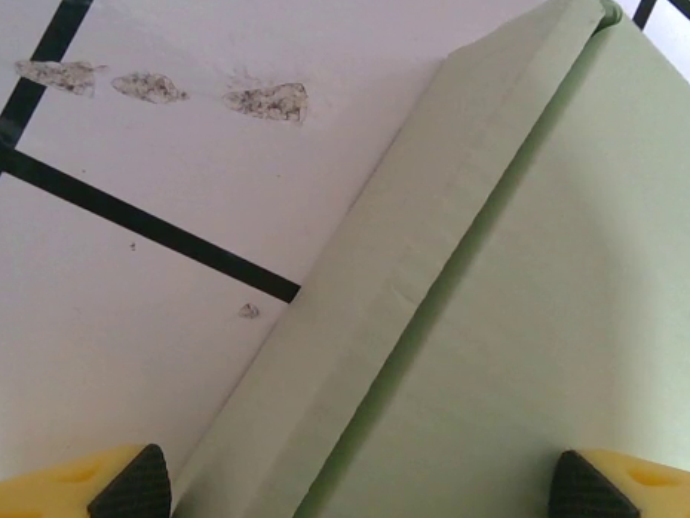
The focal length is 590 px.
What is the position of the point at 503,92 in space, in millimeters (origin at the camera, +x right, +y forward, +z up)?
(21, 79, 22)

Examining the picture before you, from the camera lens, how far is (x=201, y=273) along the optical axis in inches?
4.15

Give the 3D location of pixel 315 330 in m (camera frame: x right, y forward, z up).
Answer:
(-0.004, 0.090, -0.011)

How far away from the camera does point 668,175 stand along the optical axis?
3.49 inches

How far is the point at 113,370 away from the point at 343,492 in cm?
4.9

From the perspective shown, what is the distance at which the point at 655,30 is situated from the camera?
5.26 inches

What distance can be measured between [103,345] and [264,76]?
0.180 ft

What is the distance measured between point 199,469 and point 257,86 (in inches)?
2.63

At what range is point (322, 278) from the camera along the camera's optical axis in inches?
4.01

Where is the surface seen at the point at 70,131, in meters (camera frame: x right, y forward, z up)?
(-0.045, 0.096, 0.021)

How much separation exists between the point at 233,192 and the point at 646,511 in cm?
7.9

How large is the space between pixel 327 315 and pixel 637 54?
59 mm

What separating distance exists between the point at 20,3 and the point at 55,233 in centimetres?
3.6

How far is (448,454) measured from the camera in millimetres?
82

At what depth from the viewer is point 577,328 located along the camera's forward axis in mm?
86

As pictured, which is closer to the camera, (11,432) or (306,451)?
(306,451)

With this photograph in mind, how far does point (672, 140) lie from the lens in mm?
88

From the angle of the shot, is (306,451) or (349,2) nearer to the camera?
(306,451)

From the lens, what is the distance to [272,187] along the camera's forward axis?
0.11 meters

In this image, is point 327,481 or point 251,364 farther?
point 251,364

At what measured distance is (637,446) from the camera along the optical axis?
0.09 m
